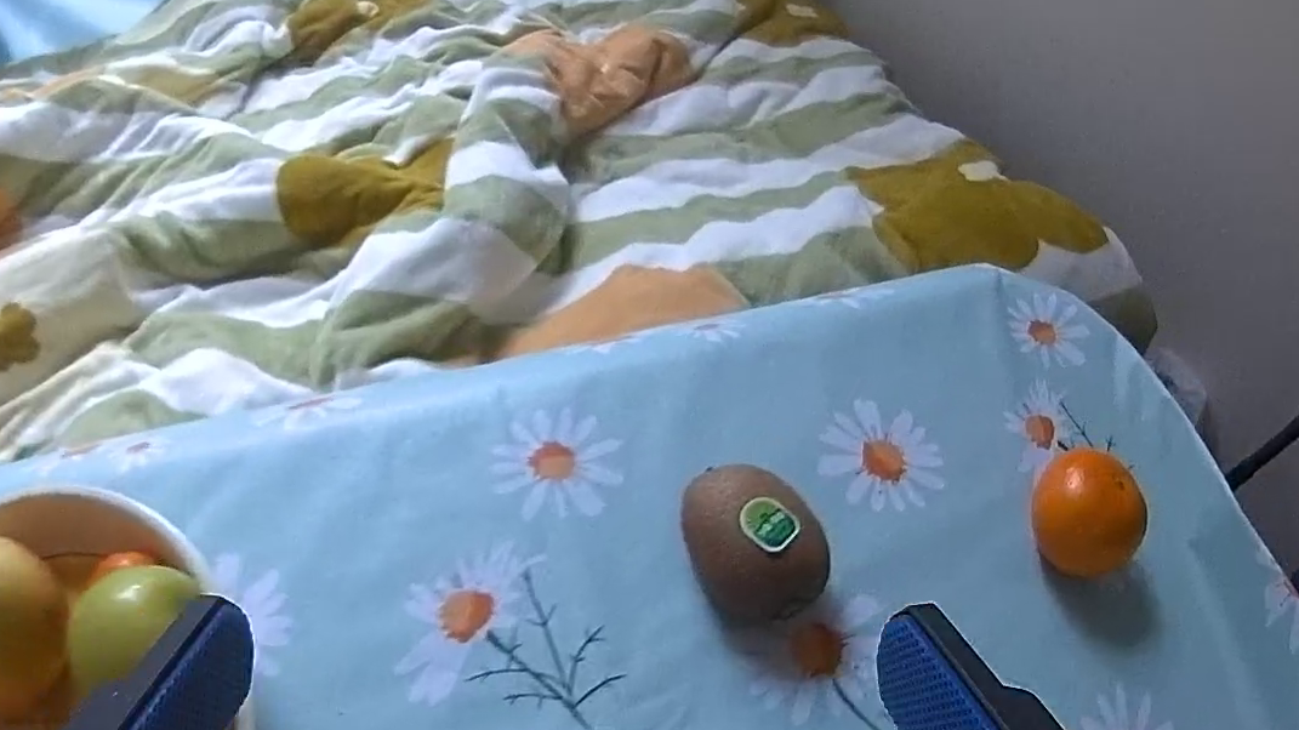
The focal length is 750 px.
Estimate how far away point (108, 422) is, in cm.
48.8
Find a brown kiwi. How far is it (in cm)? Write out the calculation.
Location: (758, 549)
Opposite edges: (694, 569), (811, 511)
Size in the image = √((811 - 694)² + (569 - 511)²) = 131 px
Actual size ≈ 4.8 cm
Depth = focal length · actual size / size in the image = 750 · 4.8 / 131 = 27.5 cm
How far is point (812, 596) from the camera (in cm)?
25.4
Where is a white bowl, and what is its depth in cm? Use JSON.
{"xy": [72, 528], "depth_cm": 25.6}
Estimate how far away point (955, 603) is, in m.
0.271
